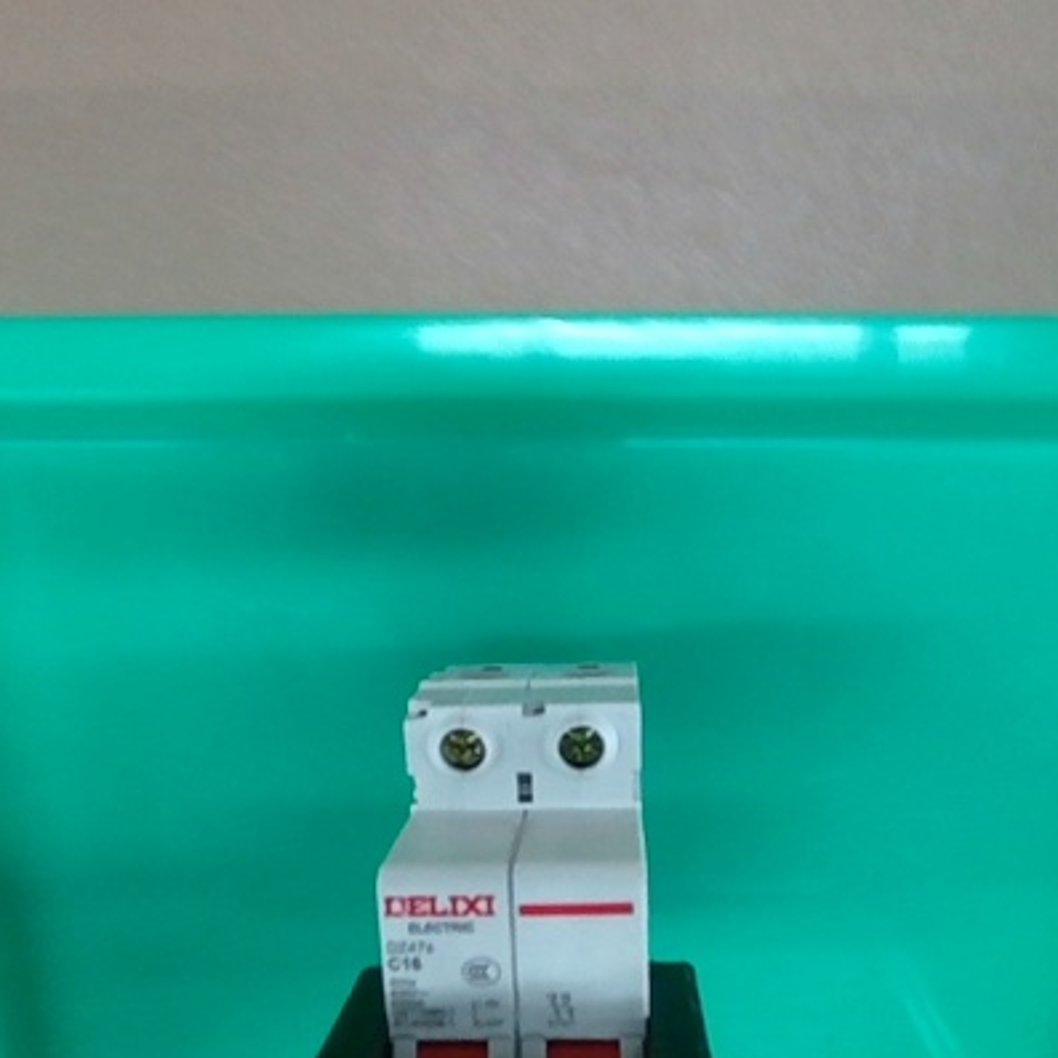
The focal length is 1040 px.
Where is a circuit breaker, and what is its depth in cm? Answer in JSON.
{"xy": [523, 854], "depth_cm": 14.4}
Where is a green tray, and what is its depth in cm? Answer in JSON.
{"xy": [587, 350], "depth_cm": 18.2}
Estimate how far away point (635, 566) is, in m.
0.221
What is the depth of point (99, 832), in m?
0.237
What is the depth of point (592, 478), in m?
0.215
